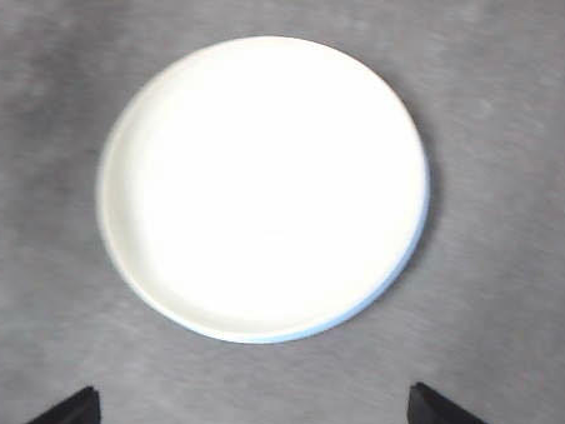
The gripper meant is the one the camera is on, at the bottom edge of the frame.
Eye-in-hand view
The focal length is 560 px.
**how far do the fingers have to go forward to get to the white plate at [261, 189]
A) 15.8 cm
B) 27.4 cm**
B) 27.4 cm

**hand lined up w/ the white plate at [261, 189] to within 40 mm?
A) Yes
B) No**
A) Yes

